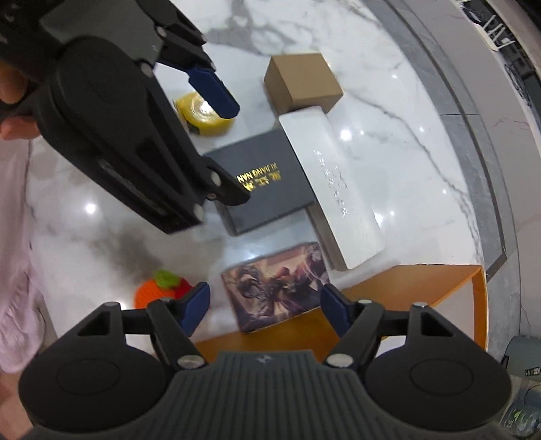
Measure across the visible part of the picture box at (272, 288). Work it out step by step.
Actual size ≈ 9.1 cm
Endpoints: (230, 302), (327, 271)
Apparent size = √((327 − 230)² + (302 − 271)²) = 102 px
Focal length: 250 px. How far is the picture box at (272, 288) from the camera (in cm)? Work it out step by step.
Depth = focal length × actual size / apparent size = 250 × 9.1 / 102 = 22.3 cm
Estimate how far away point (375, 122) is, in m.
0.27
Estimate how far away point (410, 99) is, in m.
0.28
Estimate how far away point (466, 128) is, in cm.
81.6
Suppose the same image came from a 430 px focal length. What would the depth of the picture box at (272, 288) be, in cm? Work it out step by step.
Depth = focal length × actual size / apparent size = 430 × 9.1 / 102 = 38.4 cm
